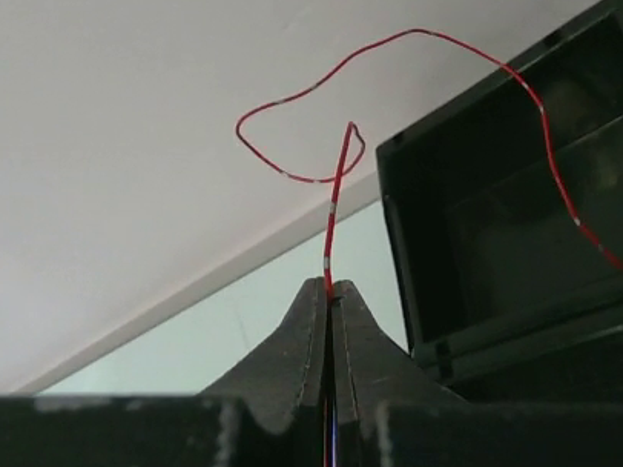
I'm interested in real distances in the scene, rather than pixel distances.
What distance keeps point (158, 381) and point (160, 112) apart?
32.1 cm

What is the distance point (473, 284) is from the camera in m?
0.340

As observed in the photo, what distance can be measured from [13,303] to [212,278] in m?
0.217

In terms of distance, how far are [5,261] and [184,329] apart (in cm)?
16.9

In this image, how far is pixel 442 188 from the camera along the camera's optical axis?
1.126 feet

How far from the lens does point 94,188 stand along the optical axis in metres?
0.442

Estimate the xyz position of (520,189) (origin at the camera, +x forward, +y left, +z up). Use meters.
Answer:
(0.329, -0.117, 0.024)

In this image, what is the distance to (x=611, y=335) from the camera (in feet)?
0.681

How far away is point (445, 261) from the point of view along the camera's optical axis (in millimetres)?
348

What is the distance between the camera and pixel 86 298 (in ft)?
2.058

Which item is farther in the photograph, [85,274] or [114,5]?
[85,274]

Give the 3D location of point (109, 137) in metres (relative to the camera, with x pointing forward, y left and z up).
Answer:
(0.389, 0.129, 0.062)

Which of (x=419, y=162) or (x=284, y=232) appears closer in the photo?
(x=419, y=162)

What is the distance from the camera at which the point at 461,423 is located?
33mm

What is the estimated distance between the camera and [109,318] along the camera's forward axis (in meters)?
0.686

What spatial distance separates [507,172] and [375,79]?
0.097 m

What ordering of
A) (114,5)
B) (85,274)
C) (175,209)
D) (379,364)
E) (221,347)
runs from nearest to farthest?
(379,364), (114,5), (175,209), (221,347), (85,274)

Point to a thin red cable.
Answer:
[332,220]

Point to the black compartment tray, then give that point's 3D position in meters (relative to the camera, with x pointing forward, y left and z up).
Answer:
[511, 343], at (0.235, -0.079, -0.043)
